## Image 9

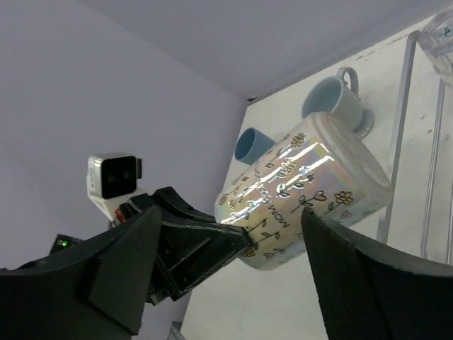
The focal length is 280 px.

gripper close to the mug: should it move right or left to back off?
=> left
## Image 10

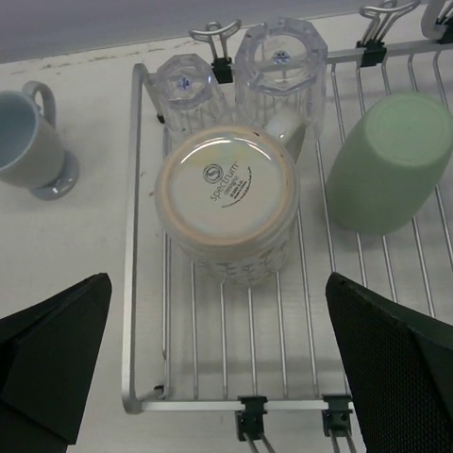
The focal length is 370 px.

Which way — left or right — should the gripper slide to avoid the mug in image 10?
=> right
